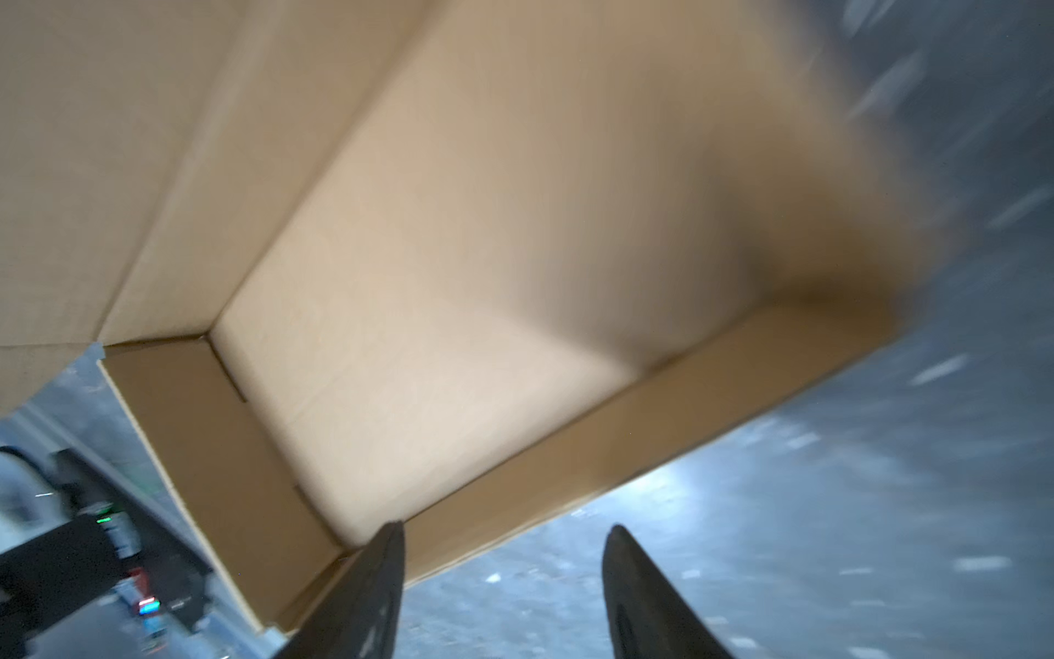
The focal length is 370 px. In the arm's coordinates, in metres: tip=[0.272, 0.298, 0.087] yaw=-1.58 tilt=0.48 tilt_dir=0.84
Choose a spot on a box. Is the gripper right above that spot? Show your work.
Box: at (444, 252)
Spot straight below the gripper: (557, 432)
Gap right in the picture ~ -0.053 m
Gap up in the picture ~ 0.071 m
Picture right, in the arm's axes = (cos(yaw), sin(yaw)) = (cos(-1.58), sin(-1.58)) = (-0.009, -1.000)
Picture up, in the arm's axes = (-sin(yaw), cos(yaw)) = (1.000, -0.009)
Move = gap right * picture right + gap up * picture up = -0.053 * (-0.009, -1.000) + 0.071 * (1.000, -0.009) = (0.071, 0.052) m
Target = tip + move = (0.272, 0.298) + (0.071, 0.052) = (0.343, 0.350) m
Length of the move = sqrt(0.071**2 + 0.052**2) = 0.088 m
Lined up (within 0.02 m)? 0.088 >= 0.02, so no
